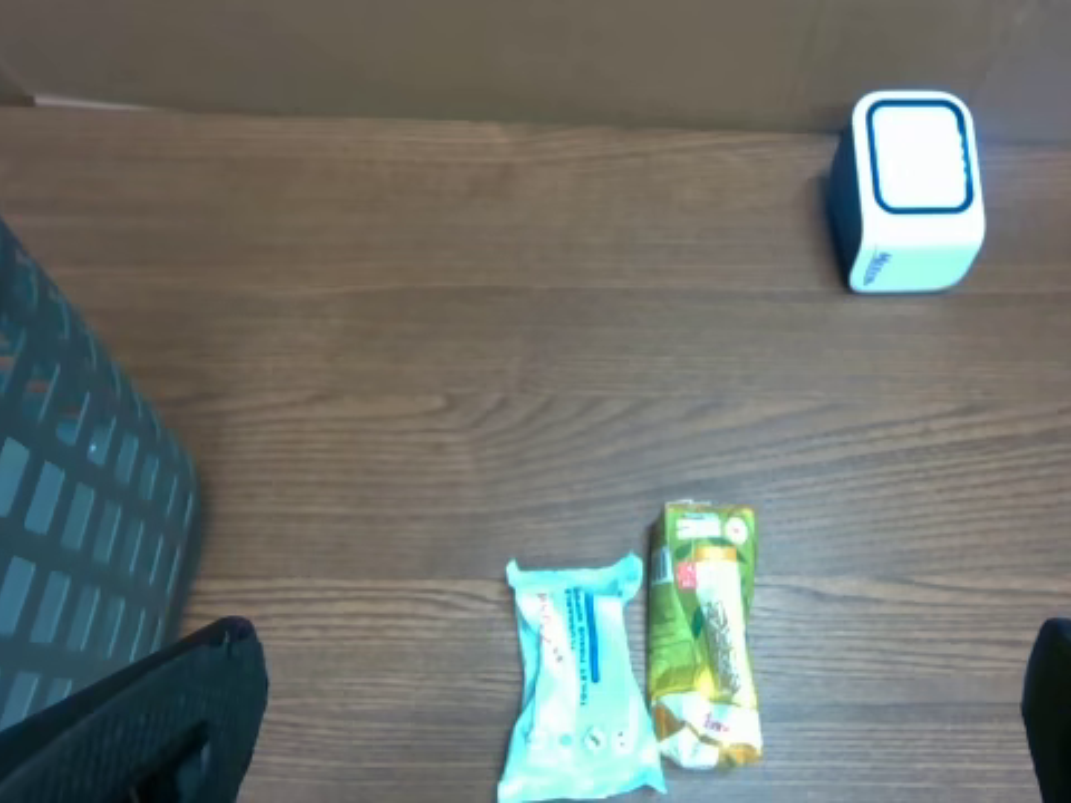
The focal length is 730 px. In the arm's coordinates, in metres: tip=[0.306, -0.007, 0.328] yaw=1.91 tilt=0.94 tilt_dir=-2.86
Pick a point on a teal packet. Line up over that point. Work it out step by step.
Teal packet: at (581, 757)
Spot straight below the gripper: (581, 748)
Gap right in the picture ≈ 0.001 m
Gap up in the picture ≈ -0.004 m
Picture right, in the arm's axes = (cos(yaw), sin(yaw)) = (cos(1.91), sin(1.91)) = (-0.333, 0.943)
Picture up, in the arm's axes = (-sin(yaw), cos(yaw)) = (-0.943, -0.333)
Move = gap right × picture right + gap up × picture up = 0.001 × (-0.333, 0.943) + (-0.004) × (-0.943, -0.333) = (0.003, 0.002) m
New position = tip + move = (0.306, -0.007) + (0.003, 0.002) = (0.309, -0.005) m
Distance to move = √(0.003² + 0.002²) = 0.004 m
Lined up to begin with (within 0.02 m)? 0.004 < 0.02, so yes
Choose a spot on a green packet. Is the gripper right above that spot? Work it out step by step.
Green packet: at (706, 536)
Spot straight below the gripper: (581, 748)
Gap right in the picture ≈ 0.064 m
Gap up in the picture ≈ 0.106 m
Picture right, in the arm's axes = (cos(yaw), sin(yaw)) = (cos(1.91), sin(1.91)) = (-0.333, 0.943)
Picture up, in the arm's axes = (-sin(yaw), cos(yaw)) = (-0.943, -0.333)
Move = gap right × picture right + gap up × picture up = 0.064 × (-0.333, 0.943) + 0.106 × (-0.943, -0.333) = (-0.121, 0.025) m
New position = tip + move = (0.306, -0.007) + (-0.121, 0.025) = (0.185, 0.018) m
Distance to move = √((-0.121)² + 0.025²) = 0.124 m
Lined up (within 0.02 m)? 0.124 ≥ 0.02, so no
